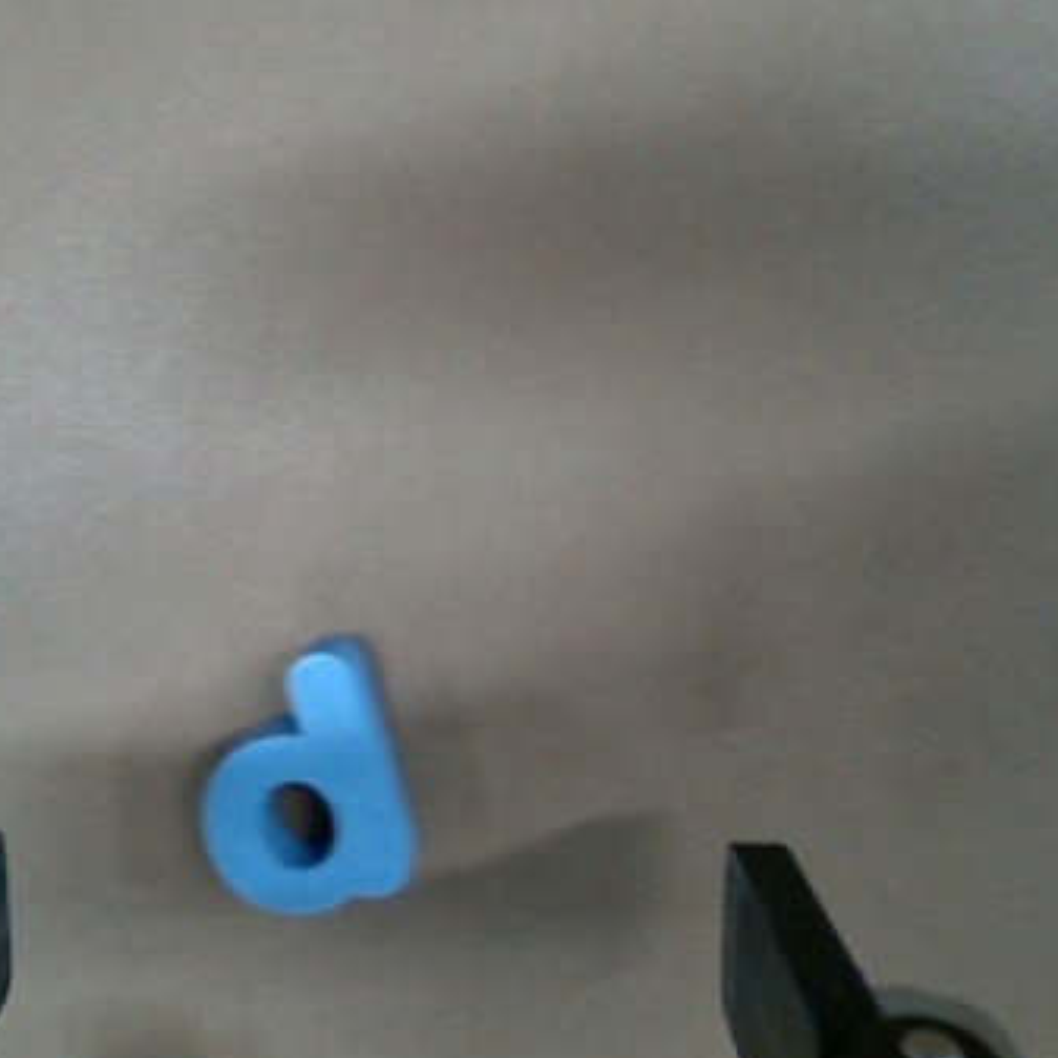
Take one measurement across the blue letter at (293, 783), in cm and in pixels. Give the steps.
Actual size ≈ 2.6 cm
Edges: (204, 807), (393, 757)
Size in pixels = sqrt((393 - 204)^2 + (807 - 757)^2) = 196 px
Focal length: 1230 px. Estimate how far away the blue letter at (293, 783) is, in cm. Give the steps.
Distance = focal length * actual size / size in pixels = 1230 * 2.6 / 196 = 16.3 cm
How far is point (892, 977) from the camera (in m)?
0.163
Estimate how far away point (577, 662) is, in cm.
16.1
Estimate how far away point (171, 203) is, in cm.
15.6
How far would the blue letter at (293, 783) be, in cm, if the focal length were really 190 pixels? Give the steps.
Distance = focal length * actual size / size in pixels = 190 * 2.6 / 196 = 2.5 cm
